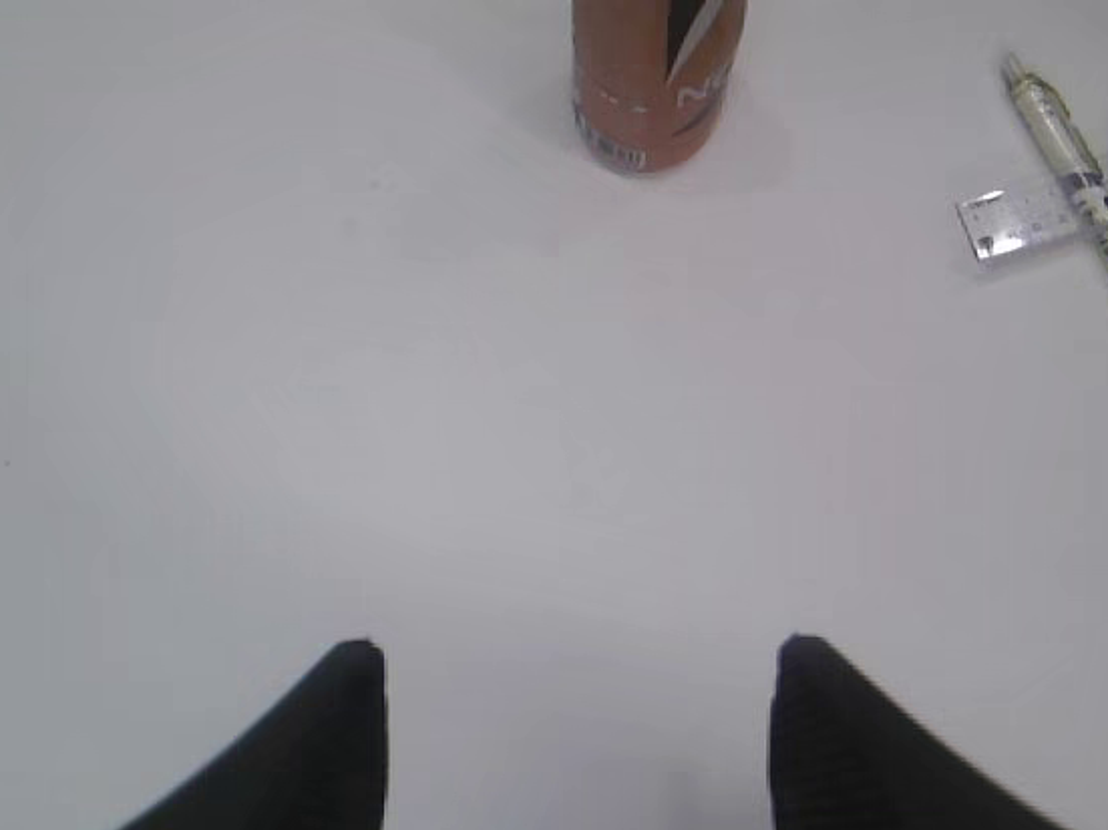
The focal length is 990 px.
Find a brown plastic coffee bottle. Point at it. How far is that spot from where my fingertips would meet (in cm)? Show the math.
Where the fingertips would meet: pixel (578, 709), depth ≈ 12.0 cm
Brown plastic coffee bottle: pixel (654, 59), depth ≈ 30.7 cm
Forward = object depth - fingertip depth = 30.7 - 12.0 = 18.7 cm
Right of the fingertips ≈ 2.7 cm
Down from the fingertips ≈ -15.2 cm
Straight-line distance = sqrt(forward^2 + right^2 + down^2) = sqrt(18.7^2 + 2.7^2 + (-15.2)^2) = 24.2 cm
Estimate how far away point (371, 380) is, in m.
0.38
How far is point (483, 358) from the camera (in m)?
0.38
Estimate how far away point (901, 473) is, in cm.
36.9
